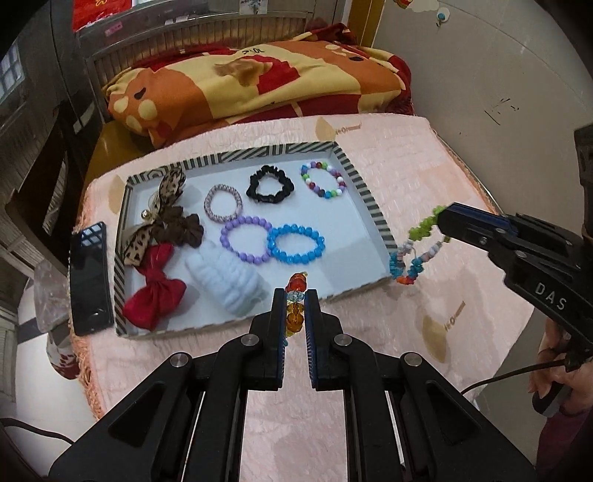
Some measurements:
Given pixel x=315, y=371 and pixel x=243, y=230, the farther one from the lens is pixel x=243, y=230.
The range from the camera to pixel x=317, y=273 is 26.3 cm.
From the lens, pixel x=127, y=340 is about 19.3 cm away.
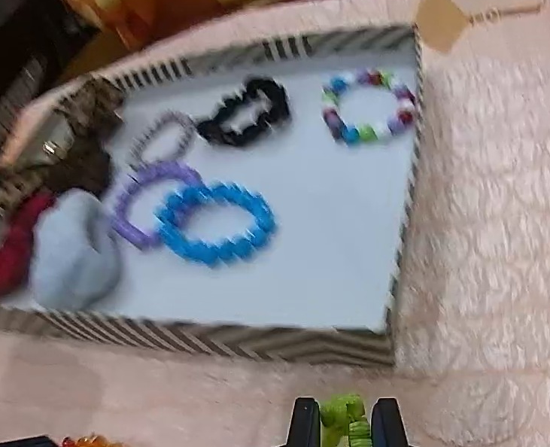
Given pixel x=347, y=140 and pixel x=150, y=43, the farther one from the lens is pixel x=150, y=43.
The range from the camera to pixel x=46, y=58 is 69.1 cm.
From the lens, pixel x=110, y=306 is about 24.8 cm away.
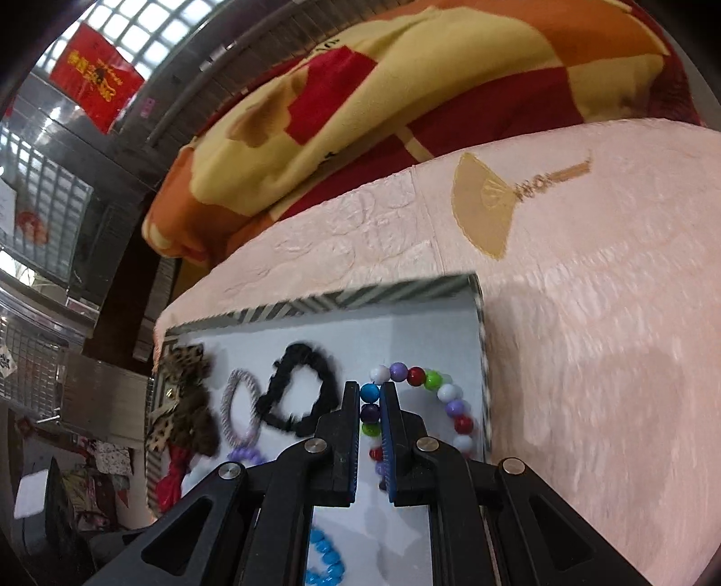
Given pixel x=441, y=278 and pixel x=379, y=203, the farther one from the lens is pixel x=379, y=203.
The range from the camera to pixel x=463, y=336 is 13.8 cm.
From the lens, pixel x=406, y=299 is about 14.1 cm away.
